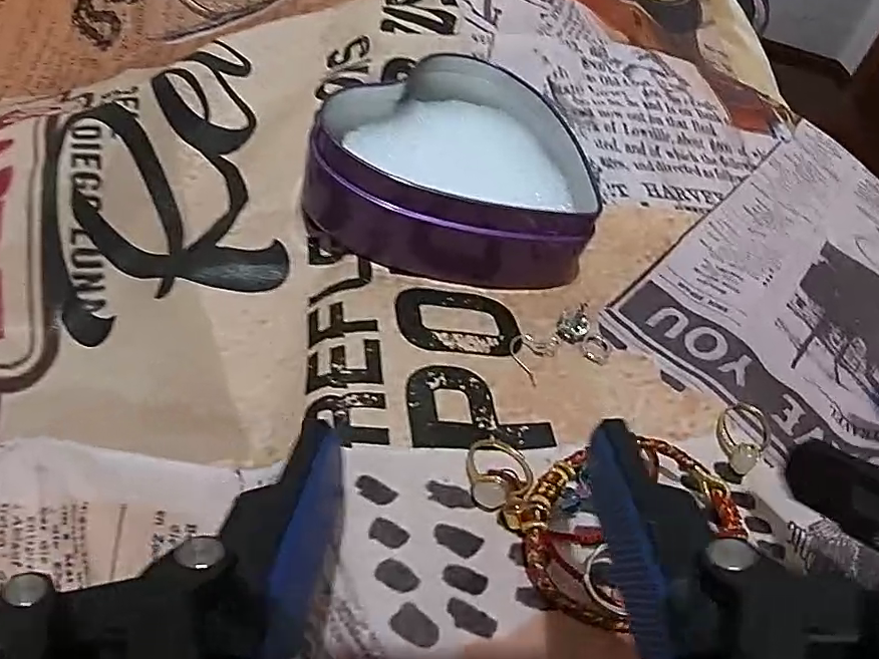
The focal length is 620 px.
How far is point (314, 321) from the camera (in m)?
0.19
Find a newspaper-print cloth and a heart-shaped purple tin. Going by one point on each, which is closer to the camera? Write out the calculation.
Newspaper-print cloth: at (26, 337), depth ≈ 17.0 cm
Heart-shaped purple tin: at (377, 216), depth ≈ 19.1 cm
Depths: 17.0 < 19.1
Closer: newspaper-print cloth
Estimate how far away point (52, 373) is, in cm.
16.6
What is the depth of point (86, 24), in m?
0.39
